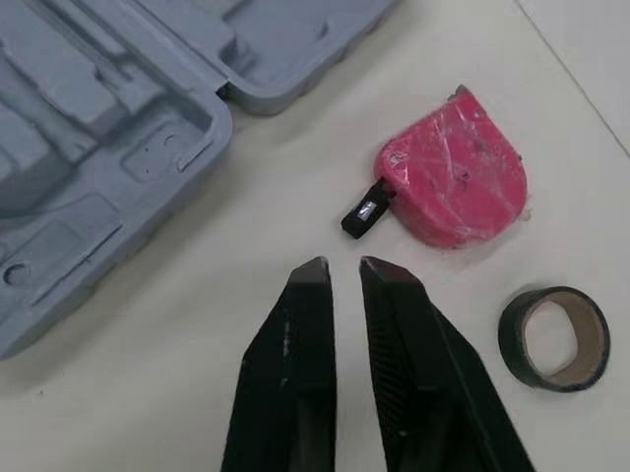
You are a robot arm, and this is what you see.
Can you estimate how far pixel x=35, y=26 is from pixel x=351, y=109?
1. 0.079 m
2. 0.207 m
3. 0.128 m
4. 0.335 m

3

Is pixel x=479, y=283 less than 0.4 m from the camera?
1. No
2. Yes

2

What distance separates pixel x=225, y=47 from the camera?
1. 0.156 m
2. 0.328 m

1

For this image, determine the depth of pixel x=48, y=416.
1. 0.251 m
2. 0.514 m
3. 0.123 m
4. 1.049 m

3

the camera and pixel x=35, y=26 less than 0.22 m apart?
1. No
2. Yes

2

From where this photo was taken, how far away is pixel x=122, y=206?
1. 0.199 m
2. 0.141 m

2

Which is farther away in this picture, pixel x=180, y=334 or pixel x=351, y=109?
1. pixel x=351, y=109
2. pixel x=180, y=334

1

